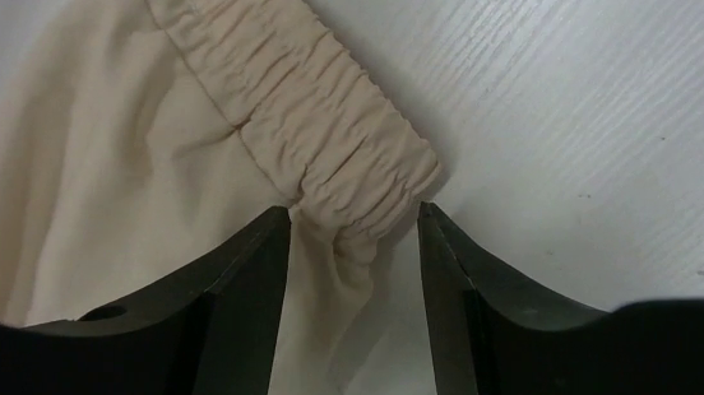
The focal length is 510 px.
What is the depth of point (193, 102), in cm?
17.3
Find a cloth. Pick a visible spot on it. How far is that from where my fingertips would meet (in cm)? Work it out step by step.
Where the fingertips would meet: at (353, 216), depth ≈ 14.9 cm
Cloth: at (185, 102), depth ≈ 17.3 cm
Forward = object depth − fingertip depth = 17.3 − 14.9 = 2.4 cm
Right of the fingertips ≈ -5.9 cm
Down from the fingertips ≈ -3.6 cm
Total distance = √(forward² + right² + down²) = √(2.4² + (-5.9)² + (-3.6)²) = 7.3 cm
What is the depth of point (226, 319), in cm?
8.7
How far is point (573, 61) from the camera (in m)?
0.155
